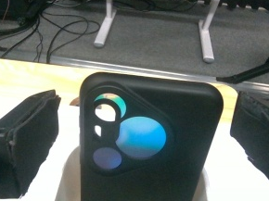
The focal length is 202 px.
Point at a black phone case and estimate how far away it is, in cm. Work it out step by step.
Pixel: (150, 141)
Edges: (81, 137), (212, 137)
Size in pixels = 212 - 81 = 131 px
Actual size ≈ 7.0 cm
Distance from the camera = focal length * actual size / size in pixels = 202 * 7.0 / 131 = 10.8 cm
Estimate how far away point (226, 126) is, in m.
0.28
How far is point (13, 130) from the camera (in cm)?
6.4
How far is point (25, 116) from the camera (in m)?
0.07
